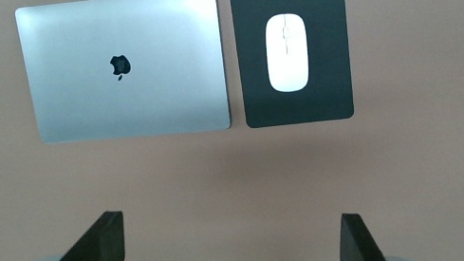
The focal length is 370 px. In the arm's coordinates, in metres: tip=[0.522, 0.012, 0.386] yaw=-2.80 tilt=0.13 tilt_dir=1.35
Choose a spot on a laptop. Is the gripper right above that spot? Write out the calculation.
Laptop: at (121, 66)
Where the gripper would land: (267, 72)
Gap right in the image: about -0.219 m
Gap up in the image: about 0.012 m
Image right, in the arm's axes = (cos(yaw), sin(yaw)) = (cos(-2.80), sin(-2.80)) = (-0.942, -0.335)
Image up, in the arm's axes = (-sin(yaw), cos(yaw)) = (0.335, -0.942)
Move = gap right * image right + gap up * image up = -0.219 * (-0.942, -0.335) + 0.012 * (0.335, -0.942) = (0.210, 0.062) m
Target = tip + move = (0.522, 0.012) + (0.210, 0.062) = (0.732, 0.074) m
Length of the move = sqrt(0.210^2 + 0.062^2) = 0.219 m
Lined up (within 0.02 m)? 0.219 >= 0.02, so no
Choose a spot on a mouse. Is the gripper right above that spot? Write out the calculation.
Mouse: at (286, 28)
Where the gripper would land: (267, 72)
Gap right in the image: about 0.027 m
Gap up in the image: about 0.064 m
Image right, in the arm's axes = (cos(yaw), sin(yaw)) = (cos(-2.80), sin(-2.80)) = (-0.942, -0.335)
Image up, in the arm's axes = (-sin(yaw), cos(yaw)) = (0.335, -0.942)
Move = gap right * image right + gap up * image up = 0.027 * (-0.942, -0.335) + 0.064 * (0.335, -0.942) = (-0.004, -0.069) m
Target = tip + move = (0.522, 0.012) + (-0.004, -0.069) = (0.518, -0.057) m
Length of the move = sqrt((-0.004)^2 + (-0.069)^2) = 0.069 m
Lined up (within 0.02 m)? 0.069 >= 0.02, so no
